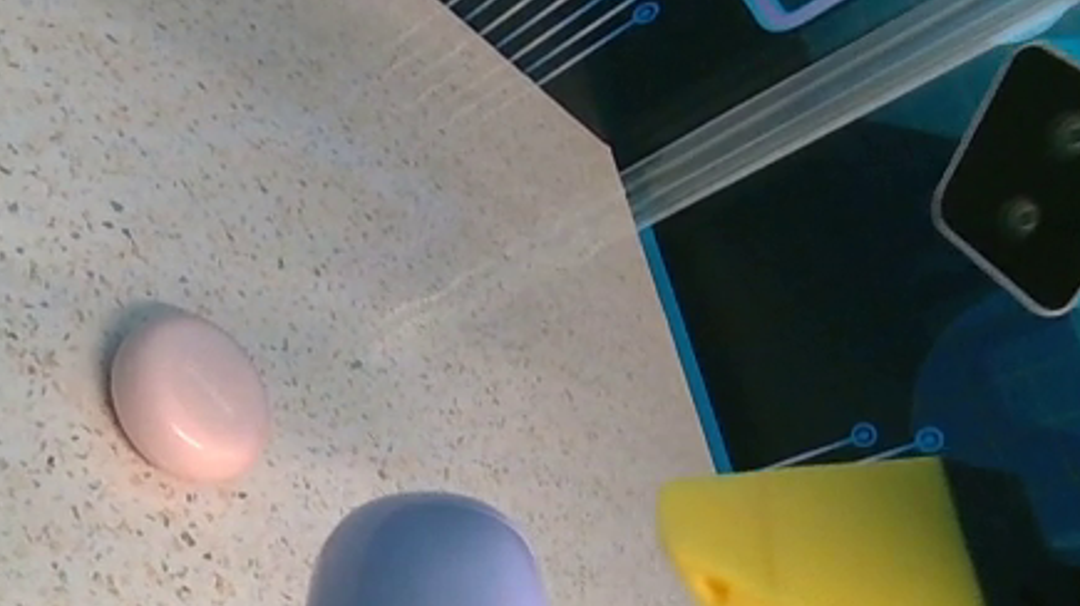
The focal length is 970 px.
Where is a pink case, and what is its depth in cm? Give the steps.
Location: (189, 393)
Edges: (108, 358), (266, 437)
Span in the image = √((266 - 108)² + (437 - 358)²) = 177 px
Actual span ≈ 4.9 cm
Depth = focal length · actual span / span in the image = 970 · 4.9 / 177 = 26.9 cm
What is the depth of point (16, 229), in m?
0.260
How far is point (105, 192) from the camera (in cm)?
29.4
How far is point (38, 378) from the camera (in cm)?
24.8
